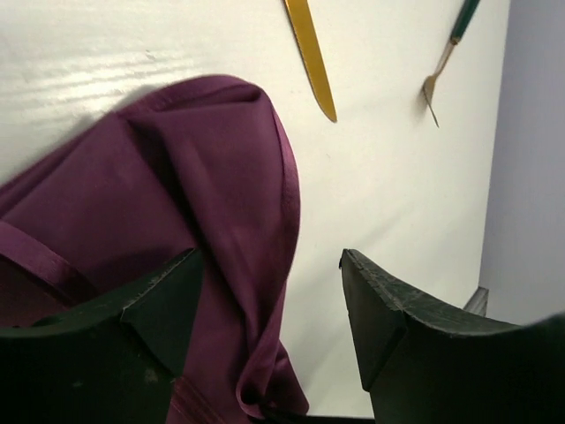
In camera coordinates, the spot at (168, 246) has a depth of 0.155 m.
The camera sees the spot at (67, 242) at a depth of 0.123 m.
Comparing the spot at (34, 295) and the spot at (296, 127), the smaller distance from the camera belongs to the spot at (34, 295).
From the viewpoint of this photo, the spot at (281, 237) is 0.175 m away.
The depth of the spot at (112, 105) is 0.143 m.
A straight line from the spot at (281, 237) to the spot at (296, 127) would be 0.084 m long.
